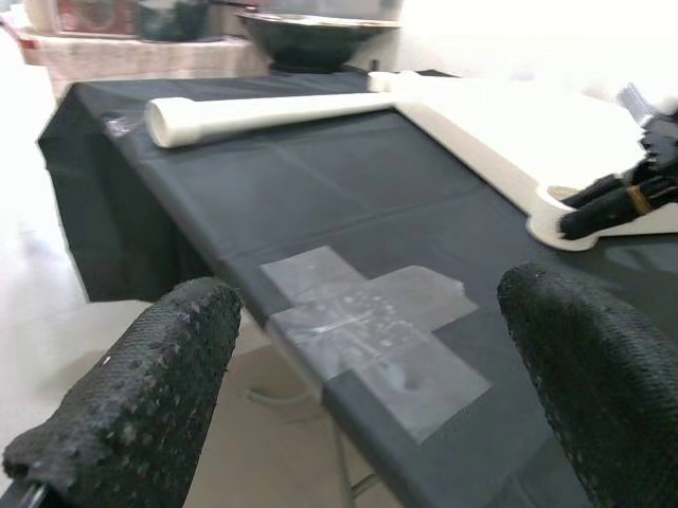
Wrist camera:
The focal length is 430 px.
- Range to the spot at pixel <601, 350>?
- Roughly 6.8 cm.
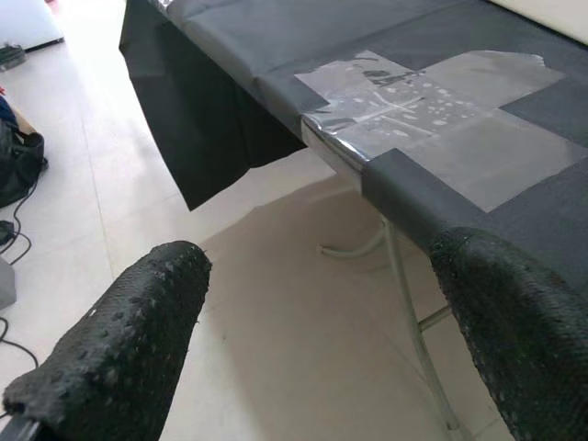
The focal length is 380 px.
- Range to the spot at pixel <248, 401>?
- Roughly 80.8 cm.
